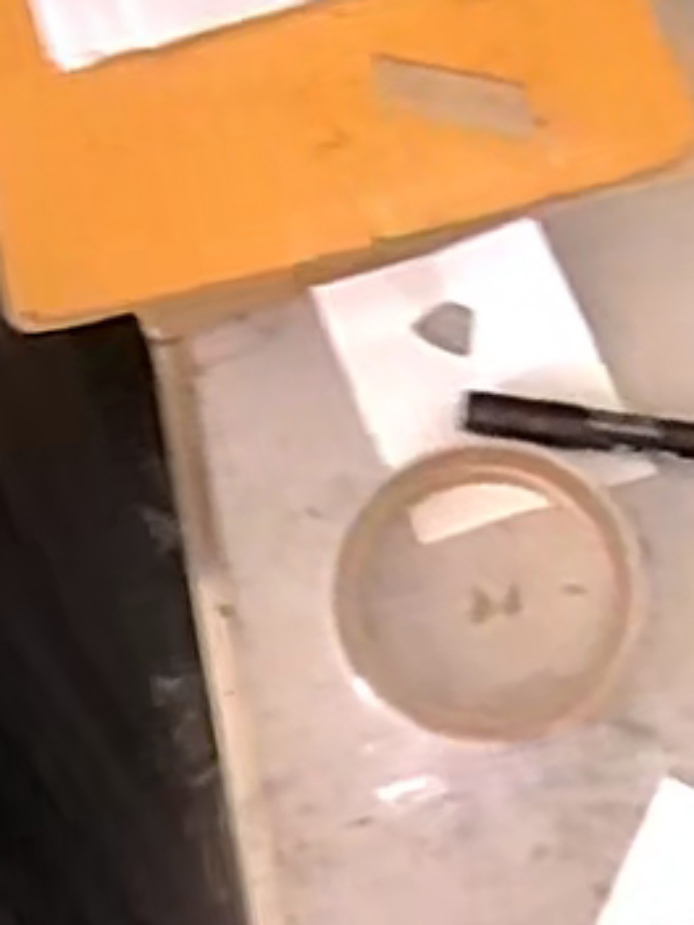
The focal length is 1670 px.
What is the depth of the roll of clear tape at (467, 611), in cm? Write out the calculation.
Edge pixels: (331, 594), (639, 594)
Physical size ≈ 9.4 cm
Apparent size = 639 - 331 = 308 px
Distance from the camera = focal length · physical size / apparent size = 1670 · 9.4 / 308 = 51.0 cm
